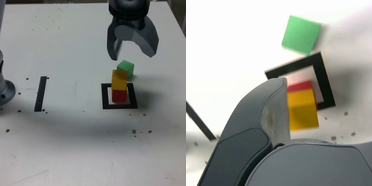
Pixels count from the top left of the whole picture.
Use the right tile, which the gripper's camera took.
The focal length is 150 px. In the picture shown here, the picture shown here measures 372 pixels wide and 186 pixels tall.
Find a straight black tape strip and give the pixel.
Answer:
[192, 112]

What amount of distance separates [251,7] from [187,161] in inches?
15.73

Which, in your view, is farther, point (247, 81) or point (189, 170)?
point (189, 170)

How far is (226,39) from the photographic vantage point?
0.785 feet

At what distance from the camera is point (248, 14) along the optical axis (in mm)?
219

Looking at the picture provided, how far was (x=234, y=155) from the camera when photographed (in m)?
0.064

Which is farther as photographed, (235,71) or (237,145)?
(235,71)

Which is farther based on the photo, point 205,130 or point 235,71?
point 205,130

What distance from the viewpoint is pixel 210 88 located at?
28.4 cm

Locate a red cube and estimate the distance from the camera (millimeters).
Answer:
[299,86], 247 millimeters

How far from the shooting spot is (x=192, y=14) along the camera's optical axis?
8.95 inches

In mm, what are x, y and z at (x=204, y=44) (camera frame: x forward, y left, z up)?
(246, 120, 78)

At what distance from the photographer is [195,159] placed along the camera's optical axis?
38.7cm

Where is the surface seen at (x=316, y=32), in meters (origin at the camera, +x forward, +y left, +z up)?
(0.183, -0.046, 0.075)

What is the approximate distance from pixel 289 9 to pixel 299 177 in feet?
0.709

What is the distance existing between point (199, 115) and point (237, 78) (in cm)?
12.6

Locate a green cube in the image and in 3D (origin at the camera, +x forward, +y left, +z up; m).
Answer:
(300, 34), at (0.187, -0.027, 0.073)

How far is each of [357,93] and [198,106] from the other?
0.304 meters

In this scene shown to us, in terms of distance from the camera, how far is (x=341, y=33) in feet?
0.712

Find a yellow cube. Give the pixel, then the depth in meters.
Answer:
[303,108], 0.198 meters

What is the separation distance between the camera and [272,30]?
226 millimetres
